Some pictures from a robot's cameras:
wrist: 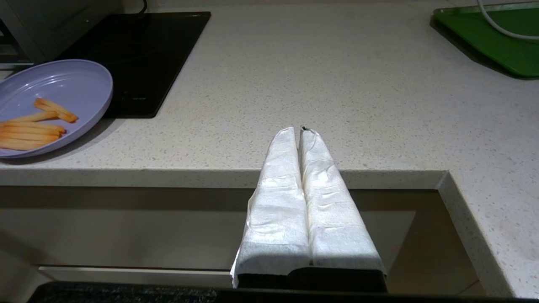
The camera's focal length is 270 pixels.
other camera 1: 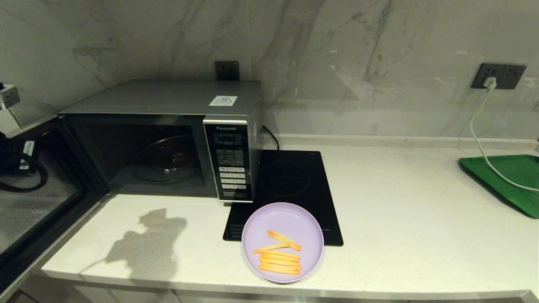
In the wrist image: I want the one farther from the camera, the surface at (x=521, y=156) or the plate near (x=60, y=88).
Probably the plate near (x=60, y=88).
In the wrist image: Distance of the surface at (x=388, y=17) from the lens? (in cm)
It's about 63.6 cm away.
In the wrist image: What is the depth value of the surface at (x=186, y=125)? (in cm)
39.2 cm from the camera.
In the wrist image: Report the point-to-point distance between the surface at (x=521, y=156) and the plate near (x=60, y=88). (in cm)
About 67.8 cm apart.
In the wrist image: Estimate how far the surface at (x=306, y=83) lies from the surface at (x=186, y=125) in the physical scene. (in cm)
Close to 21.0 cm.
